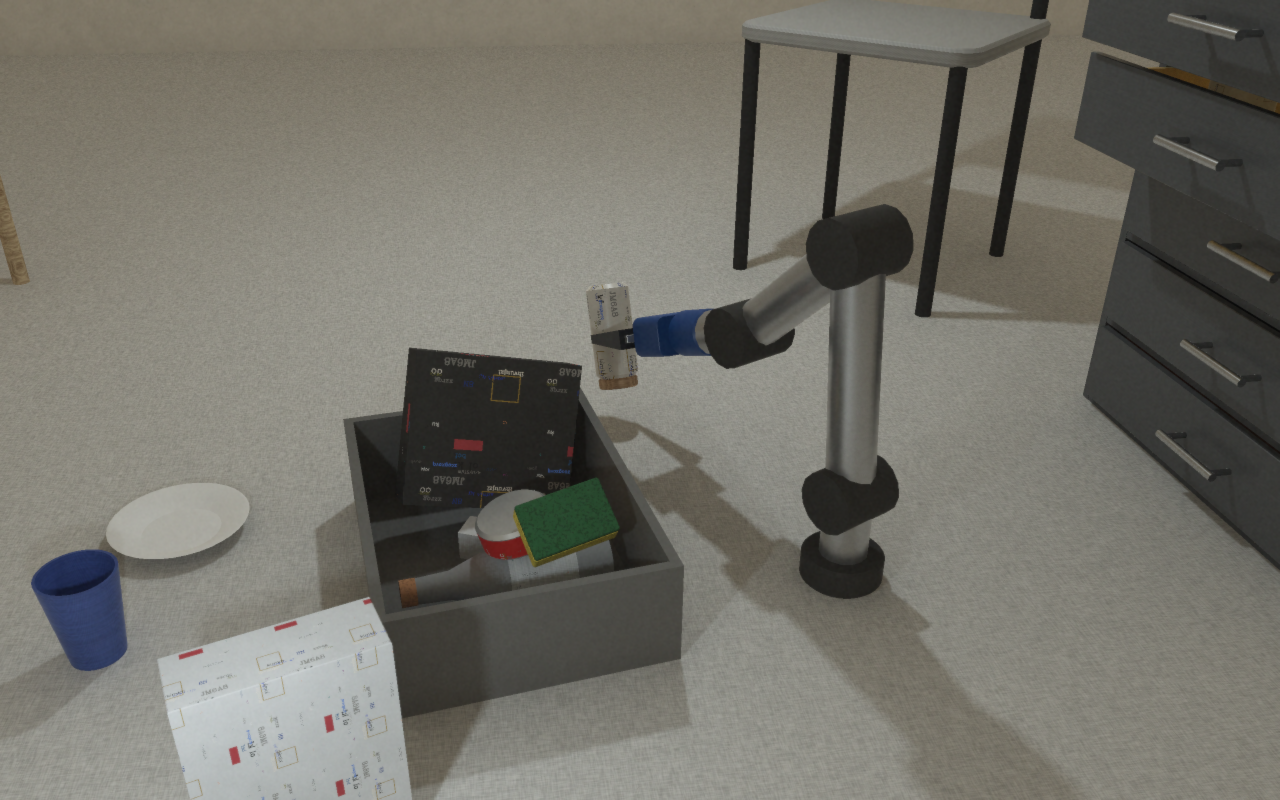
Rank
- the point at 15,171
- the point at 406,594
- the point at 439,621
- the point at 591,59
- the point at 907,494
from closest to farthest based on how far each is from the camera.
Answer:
the point at 439,621 → the point at 406,594 → the point at 907,494 → the point at 15,171 → the point at 591,59

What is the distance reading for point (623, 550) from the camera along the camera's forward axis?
1241 mm

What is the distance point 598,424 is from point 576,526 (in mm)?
221

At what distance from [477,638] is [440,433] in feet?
0.990

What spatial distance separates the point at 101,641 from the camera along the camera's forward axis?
1077 mm

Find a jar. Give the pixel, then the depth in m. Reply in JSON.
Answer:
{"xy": [604, 320], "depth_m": 1.482}

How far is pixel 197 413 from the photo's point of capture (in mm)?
1566

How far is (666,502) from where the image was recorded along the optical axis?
137.1 cm

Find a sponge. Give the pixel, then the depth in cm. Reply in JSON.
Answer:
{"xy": [565, 522], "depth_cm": 110.9}

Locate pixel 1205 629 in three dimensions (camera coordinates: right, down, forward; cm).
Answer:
(61.5, 25.0, 116.3)

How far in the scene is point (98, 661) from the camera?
1086 millimetres

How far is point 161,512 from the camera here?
4.362 feet

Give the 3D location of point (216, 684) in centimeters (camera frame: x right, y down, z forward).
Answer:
(-30.8, 20.7, 77.7)

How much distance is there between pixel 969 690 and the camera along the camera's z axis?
42.41 inches

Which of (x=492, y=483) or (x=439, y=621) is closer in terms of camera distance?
(x=439, y=621)

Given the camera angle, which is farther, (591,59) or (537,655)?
(591,59)

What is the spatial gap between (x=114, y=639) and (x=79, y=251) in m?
1.328

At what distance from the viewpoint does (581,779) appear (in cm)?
97.2

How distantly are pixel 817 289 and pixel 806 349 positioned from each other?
2.220ft
